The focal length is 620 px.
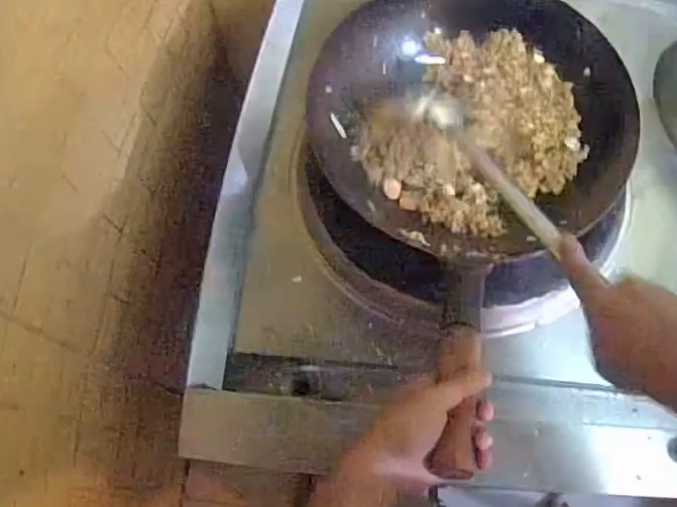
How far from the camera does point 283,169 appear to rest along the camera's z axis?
0.751 metres

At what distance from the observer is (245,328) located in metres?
0.692

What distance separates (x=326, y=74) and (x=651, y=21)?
483mm

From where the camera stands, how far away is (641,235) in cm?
71.8

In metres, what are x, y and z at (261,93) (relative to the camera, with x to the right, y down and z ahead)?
(-0.101, -0.204, 0.768)

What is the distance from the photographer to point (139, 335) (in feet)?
3.331

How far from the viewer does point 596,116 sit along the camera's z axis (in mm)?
644

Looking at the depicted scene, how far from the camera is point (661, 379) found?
343mm

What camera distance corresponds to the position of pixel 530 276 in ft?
2.065

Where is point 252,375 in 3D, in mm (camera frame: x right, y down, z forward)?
(-97, 132, 680)

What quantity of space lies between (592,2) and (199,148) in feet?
2.514

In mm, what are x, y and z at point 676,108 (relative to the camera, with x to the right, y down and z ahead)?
(443, -215, 740)

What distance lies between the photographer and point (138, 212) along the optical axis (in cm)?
97.8

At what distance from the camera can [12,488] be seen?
66.0 cm
